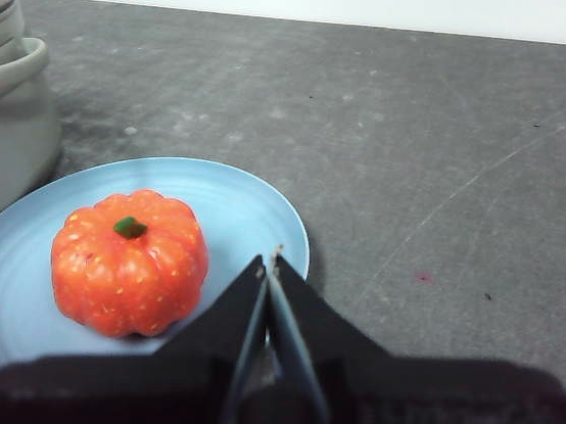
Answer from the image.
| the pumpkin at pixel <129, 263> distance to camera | 22.0 cm |
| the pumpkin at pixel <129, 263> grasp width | 7.6 cm |
